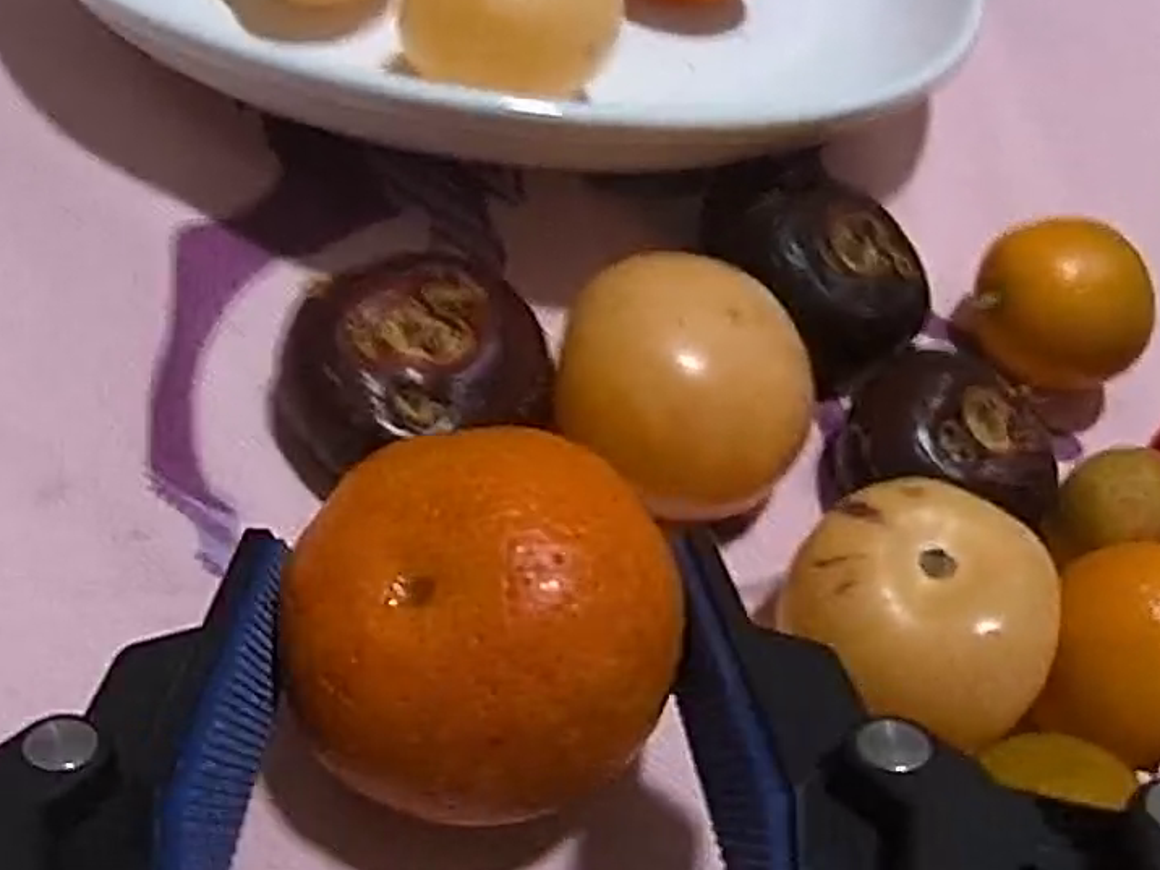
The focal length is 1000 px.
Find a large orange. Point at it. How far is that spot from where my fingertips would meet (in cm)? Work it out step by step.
Where the fingertips would meet: at (471, 571), depth ~ 13.1 cm
Large orange: at (485, 622), depth ~ 9.5 cm
Forward = object depth - fingertip depth = 9.5 - 13.1 = -3.6 cm
Right of the fingertips ~ 0.1 cm
Down from the fingertips ~ -0.4 cm
Straight-line distance = sqrt(forward**2 + right**2 + down**2) = sqrt((-3.6)**2 + 0.1**2 + (-0.4)**2) = 3.6 cm
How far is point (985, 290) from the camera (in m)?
0.179
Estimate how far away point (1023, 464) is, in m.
0.146
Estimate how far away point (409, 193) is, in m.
0.191
